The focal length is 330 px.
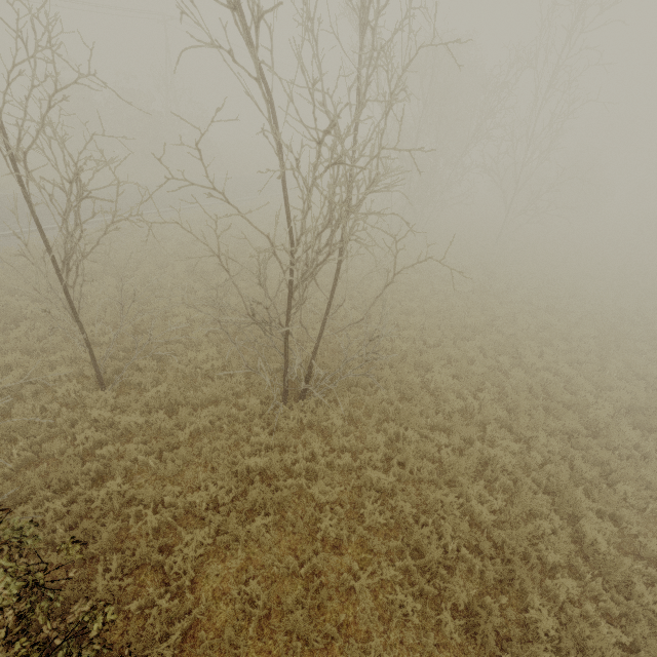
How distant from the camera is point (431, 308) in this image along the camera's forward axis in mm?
14617

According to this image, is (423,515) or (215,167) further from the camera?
(215,167)

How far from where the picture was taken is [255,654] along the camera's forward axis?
5.18 m

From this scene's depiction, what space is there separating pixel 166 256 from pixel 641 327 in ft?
77.6

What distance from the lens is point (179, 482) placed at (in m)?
7.27

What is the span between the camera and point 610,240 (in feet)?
95.6

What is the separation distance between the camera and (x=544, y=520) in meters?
7.36

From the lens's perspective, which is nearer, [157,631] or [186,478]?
[157,631]

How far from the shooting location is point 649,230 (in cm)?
3384

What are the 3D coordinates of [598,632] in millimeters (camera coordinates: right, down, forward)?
(4783, 5382, 5809)

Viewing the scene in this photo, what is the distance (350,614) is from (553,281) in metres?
19.7

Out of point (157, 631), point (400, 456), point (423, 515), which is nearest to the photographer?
point (157, 631)

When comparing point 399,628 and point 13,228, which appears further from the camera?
point 13,228

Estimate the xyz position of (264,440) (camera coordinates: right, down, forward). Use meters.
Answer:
(-1.56, 2.74, 8.01)

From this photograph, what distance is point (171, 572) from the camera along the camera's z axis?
550 centimetres

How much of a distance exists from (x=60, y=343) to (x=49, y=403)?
2379 mm

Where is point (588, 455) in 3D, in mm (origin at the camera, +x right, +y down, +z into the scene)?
(7093, 3455, 8953)

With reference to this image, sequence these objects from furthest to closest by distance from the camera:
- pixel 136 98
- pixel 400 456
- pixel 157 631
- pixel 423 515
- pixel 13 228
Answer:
pixel 136 98, pixel 13 228, pixel 400 456, pixel 423 515, pixel 157 631

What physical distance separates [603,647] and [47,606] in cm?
812

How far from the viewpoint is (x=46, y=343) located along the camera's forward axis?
10.3 m

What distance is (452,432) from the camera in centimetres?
942
